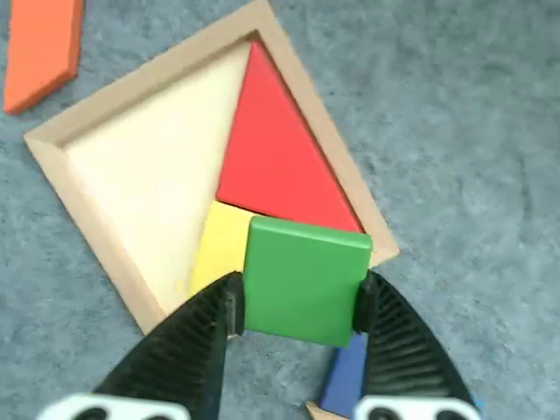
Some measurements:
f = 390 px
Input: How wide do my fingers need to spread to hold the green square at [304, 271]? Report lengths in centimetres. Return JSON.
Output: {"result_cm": 3.5}
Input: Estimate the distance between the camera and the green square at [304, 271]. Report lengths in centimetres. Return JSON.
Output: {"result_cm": 11.9}
